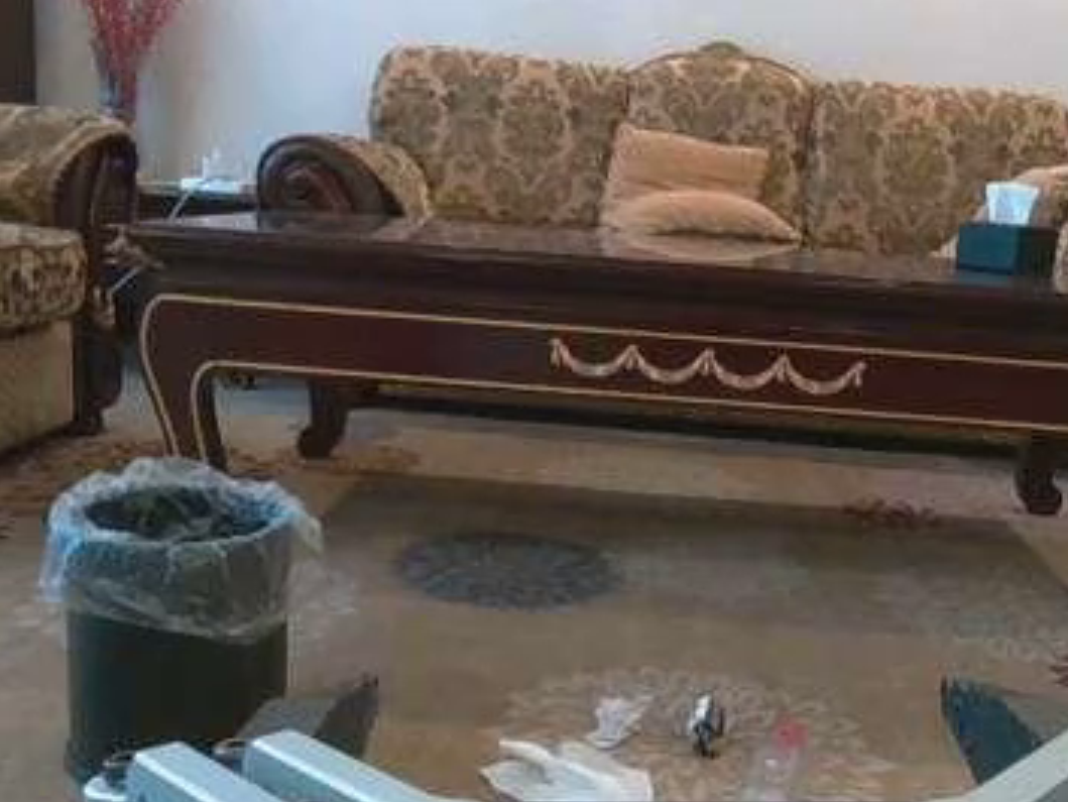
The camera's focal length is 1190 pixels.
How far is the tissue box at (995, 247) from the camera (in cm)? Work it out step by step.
Physical size ≈ 15.9 cm
Opposite edges: (956, 243), (1053, 253)
Size in the image = √((1053 - 956)² + (253 - 243)²) = 98 px
Depth = focal length · physical size / size in the image = 1190 · 15.9 / 98 = 193.1 cm
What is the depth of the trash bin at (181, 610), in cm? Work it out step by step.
Physical size ≈ 20.1 cm
Opposite edges: (69, 625), (288, 597)
Size in the image = √((288 - 69)² + (625 - 597)²) = 221 px
Depth = focal length · physical size / size in the image = 1190 · 20.1 / 221 = 108.2 cm
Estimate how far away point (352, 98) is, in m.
3.770
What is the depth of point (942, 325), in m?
1.700
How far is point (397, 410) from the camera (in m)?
2.886
